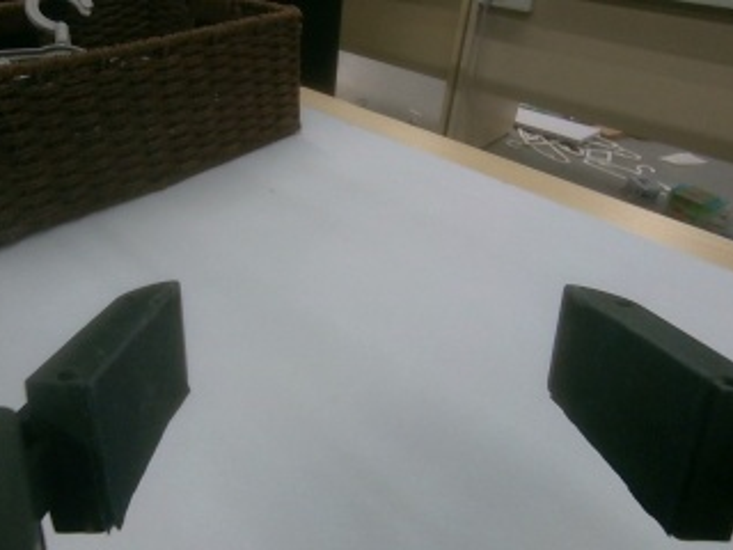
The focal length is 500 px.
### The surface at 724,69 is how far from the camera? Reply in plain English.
The distance between the lens and the surface at 724,69 is 135.0 centimeters.

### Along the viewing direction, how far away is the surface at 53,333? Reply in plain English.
The surface at 53,333 lies at roughly 28.5 centimeters from the camera.

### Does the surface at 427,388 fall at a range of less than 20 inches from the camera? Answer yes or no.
yes

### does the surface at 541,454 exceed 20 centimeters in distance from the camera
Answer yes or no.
yes

